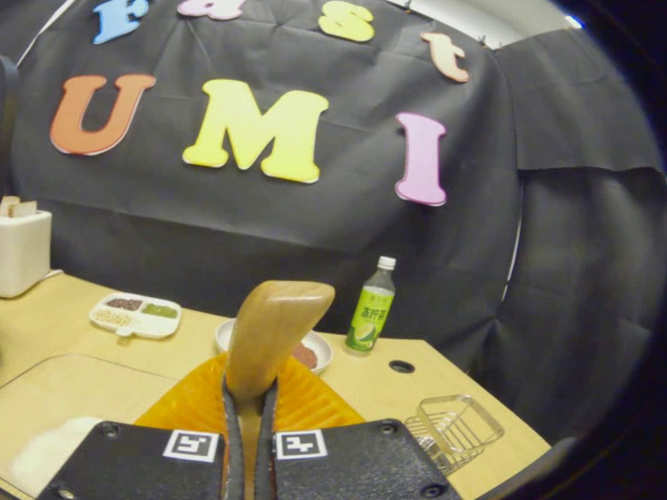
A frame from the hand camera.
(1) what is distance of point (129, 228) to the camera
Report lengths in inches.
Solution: approx. 22.1 inches
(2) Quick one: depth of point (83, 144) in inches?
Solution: approx. 18.8 inches
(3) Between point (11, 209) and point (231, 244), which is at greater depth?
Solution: point (231, 244)
